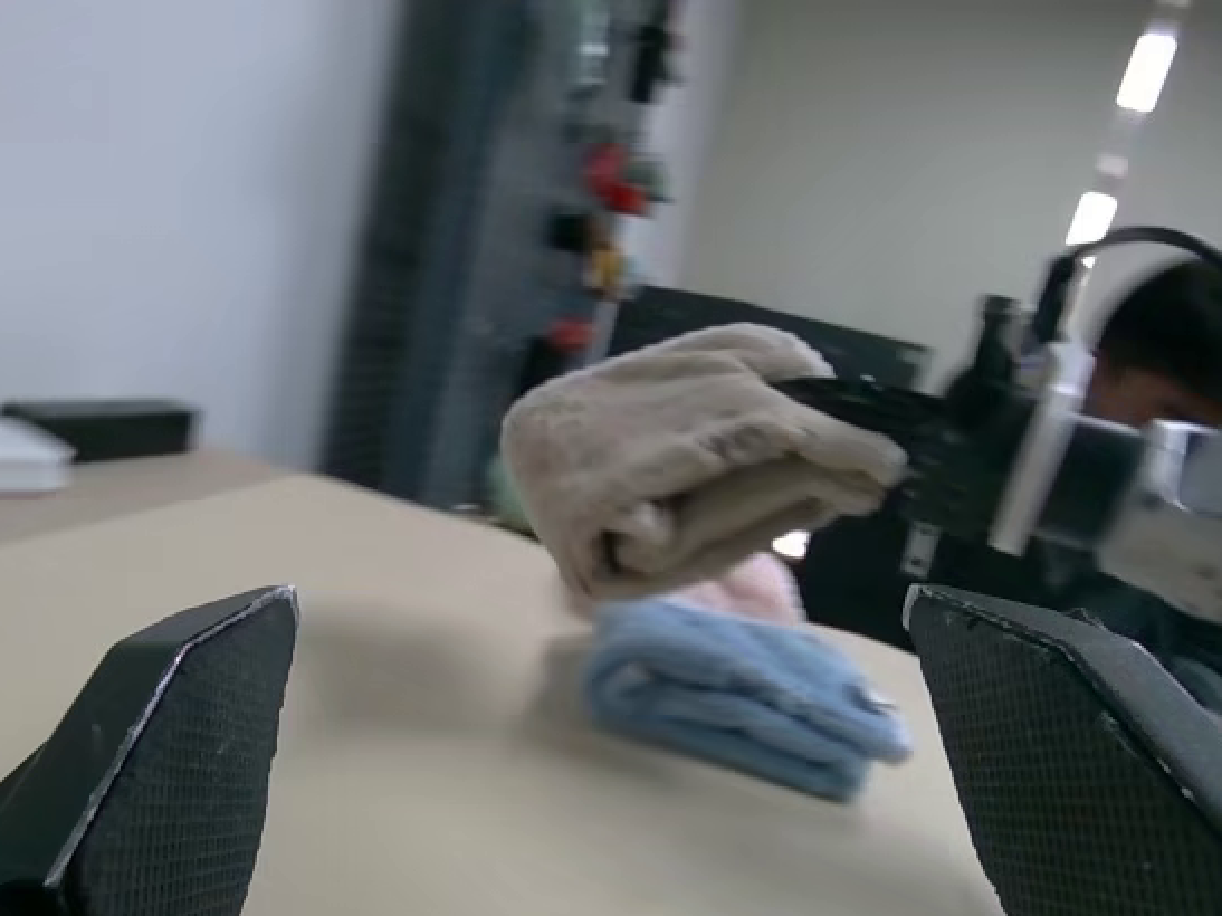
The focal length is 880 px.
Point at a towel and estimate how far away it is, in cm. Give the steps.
Location: (662, 463)
Endpoints: (525, 513), (822, 414)
Apparent size = √((822 − 525)² + (513 − 414)²) = 313 px
True size ≈ 12.5 cm
Distance from the camera = focal length × true size ÷ apparent size = 880 × 12.5 ÷ 313 = 35.1 cm
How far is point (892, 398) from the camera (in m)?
0.35
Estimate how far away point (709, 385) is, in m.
0.37
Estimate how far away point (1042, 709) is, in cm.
7.5
